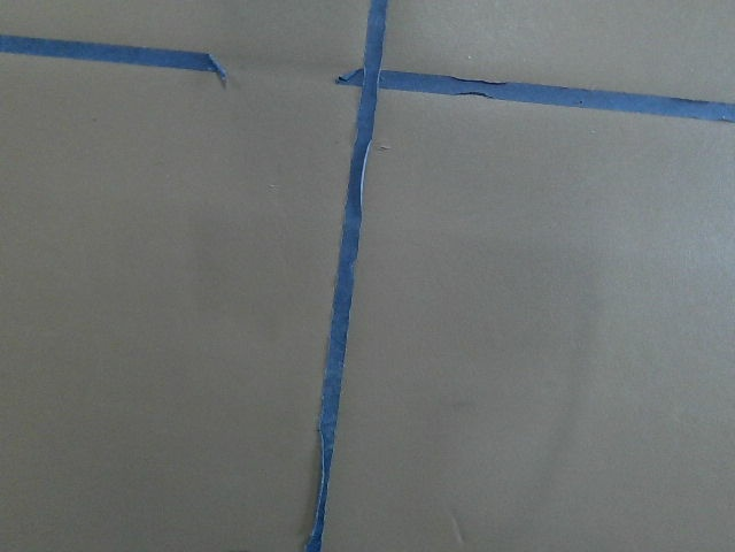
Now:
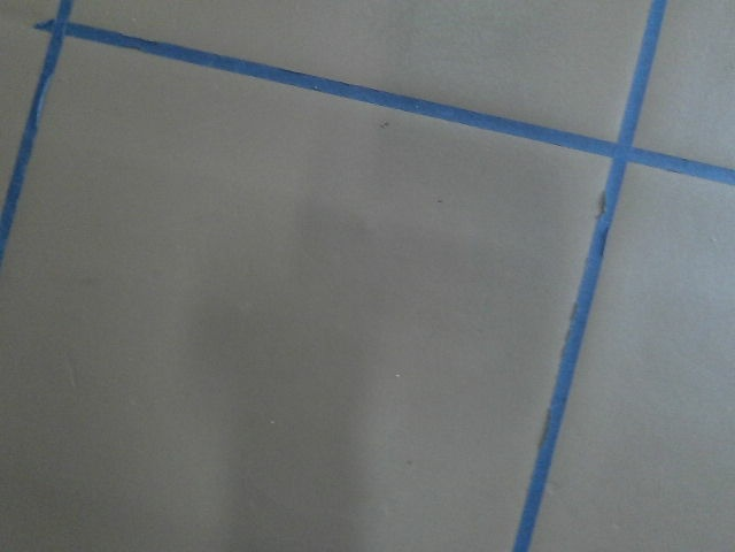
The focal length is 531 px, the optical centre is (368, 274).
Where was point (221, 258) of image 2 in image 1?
[629, 352]
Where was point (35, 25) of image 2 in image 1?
[338, 79]
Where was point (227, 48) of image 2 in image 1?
[601, 81]
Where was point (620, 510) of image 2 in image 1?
out of view
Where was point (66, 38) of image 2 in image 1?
[380, 91]
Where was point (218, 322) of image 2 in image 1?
[637, 435]
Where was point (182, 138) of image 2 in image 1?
[556, 203]
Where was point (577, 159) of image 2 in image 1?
out of view
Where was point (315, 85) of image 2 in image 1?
[723, 116]
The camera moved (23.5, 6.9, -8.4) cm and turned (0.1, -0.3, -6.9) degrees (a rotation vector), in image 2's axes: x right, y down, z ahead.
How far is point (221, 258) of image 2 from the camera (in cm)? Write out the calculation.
Match in image 1: (629, 352)
Lens distortion: small
Corrected for the turn = (629, 352) rotated by (-0.1, 0.3, 6.9) degrees = (621, 384)
Shift in x = 621 - 221 = 400 px
Pixels from centre = 621 - 368 = 253 px
Depth = (focal length * move right - pixels from centre * move ahead) / shift = (531 * 23.5 - 253 * (-8.4)) / 400 = (12478.5 - (-2125.2)) / 400 = 14603.7 / 400 = 36.5 cm
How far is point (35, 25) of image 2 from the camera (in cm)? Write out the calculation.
Match in image 1: (338, 79)
Lens distortion: small
Corrected for the turn = (338, 79) rotated by (-0.1, 0.3, 6.9) degrees = (364, 78)
Shift in x = 364 - 35 = 329 px
Pixels from centre = 364 - 368 = -4 px
Depth = (focal length * move right - pixels from centre * move ahead) / shift = (531 * 23.5 - (-4) * (-8.4)) / 329 = (12478.5 - 33.6) / 329 = 12444.9 / 329 = 37.8 cm
